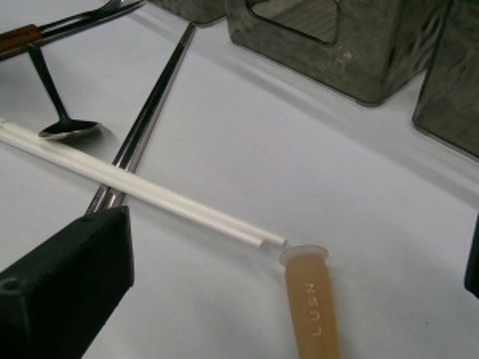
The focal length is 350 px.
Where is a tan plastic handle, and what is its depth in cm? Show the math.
Position in the image: (307, 275)
Edges: (293, 318), (334, 312)
Size in pixels = sqrt((334 - 293)**2 + (318 - 312)**2) = 41 px
Physical size ~ 1.6 cm
Distance = focal length * physical size / size in pixels = 350 * 1.6 / 41 = 13.7 cm
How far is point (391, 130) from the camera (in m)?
0.209
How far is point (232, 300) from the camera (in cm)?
14.9
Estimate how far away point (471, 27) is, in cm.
15.5
